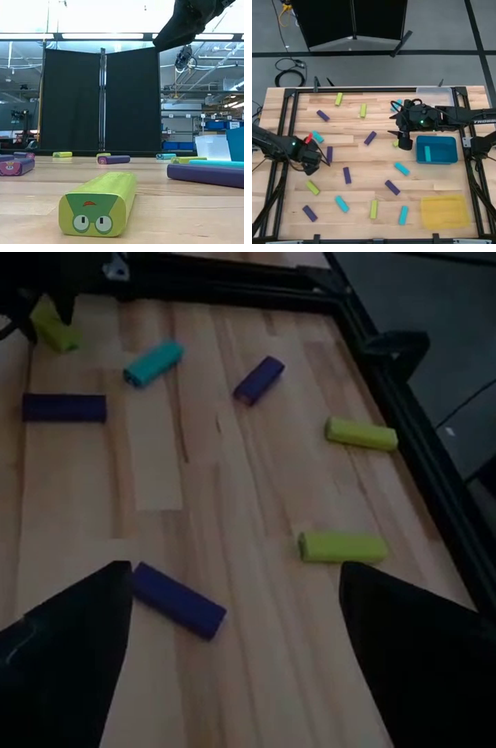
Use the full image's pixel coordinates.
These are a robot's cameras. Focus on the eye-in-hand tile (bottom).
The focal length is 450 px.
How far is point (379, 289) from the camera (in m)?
2.44
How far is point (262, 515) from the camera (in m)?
0.41
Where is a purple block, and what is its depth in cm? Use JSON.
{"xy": [176, 600], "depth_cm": 33.1}
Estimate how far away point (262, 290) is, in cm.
58.6
